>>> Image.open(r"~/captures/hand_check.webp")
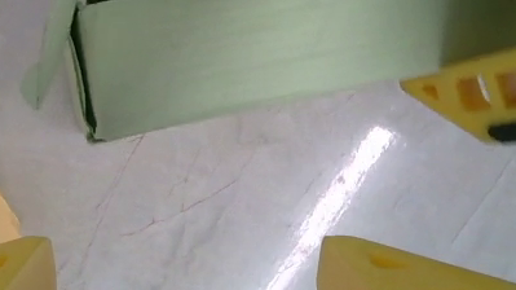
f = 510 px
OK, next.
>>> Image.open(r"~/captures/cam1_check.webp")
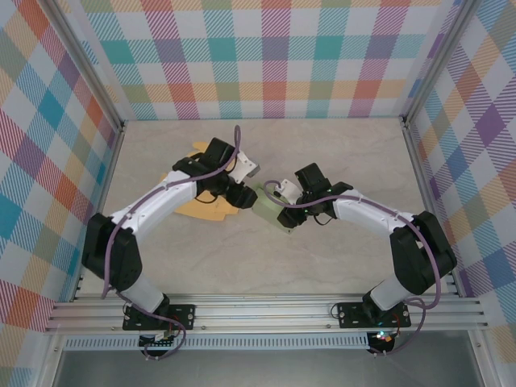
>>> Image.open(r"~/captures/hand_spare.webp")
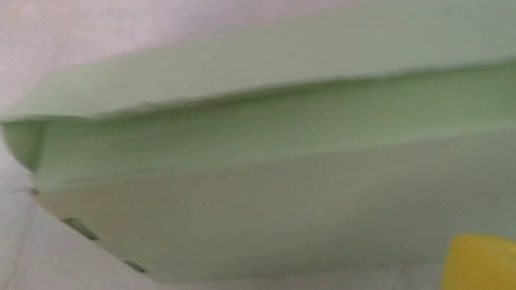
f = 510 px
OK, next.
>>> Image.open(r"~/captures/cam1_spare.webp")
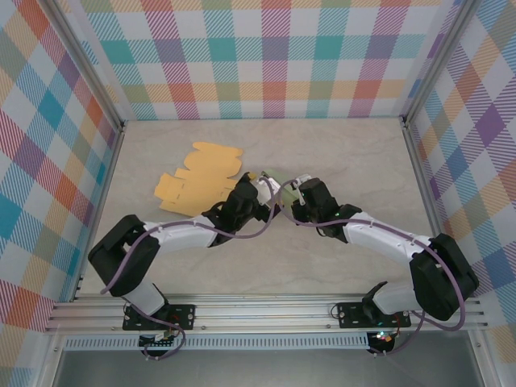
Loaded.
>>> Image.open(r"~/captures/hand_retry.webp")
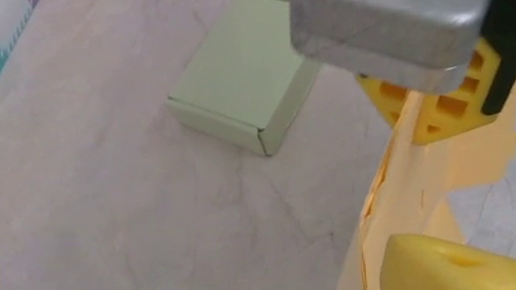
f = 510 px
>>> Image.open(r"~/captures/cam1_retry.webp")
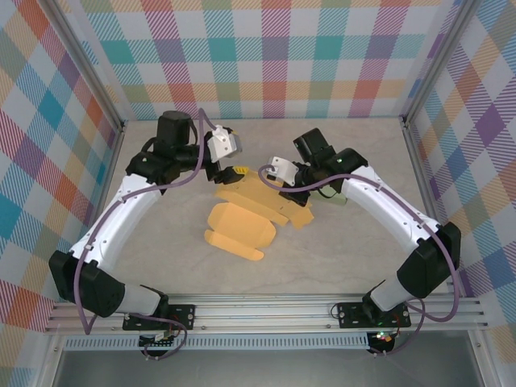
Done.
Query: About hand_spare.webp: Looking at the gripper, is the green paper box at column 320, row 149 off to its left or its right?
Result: right
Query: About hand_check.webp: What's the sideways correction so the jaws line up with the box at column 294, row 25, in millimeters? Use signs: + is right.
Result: 31
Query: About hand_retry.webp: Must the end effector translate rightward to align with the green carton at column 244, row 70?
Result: yes
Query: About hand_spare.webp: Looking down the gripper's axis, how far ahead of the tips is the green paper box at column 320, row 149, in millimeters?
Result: 38
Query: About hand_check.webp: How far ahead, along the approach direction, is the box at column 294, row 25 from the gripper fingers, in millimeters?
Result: 67
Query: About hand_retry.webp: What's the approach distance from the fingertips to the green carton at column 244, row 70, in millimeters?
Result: 354
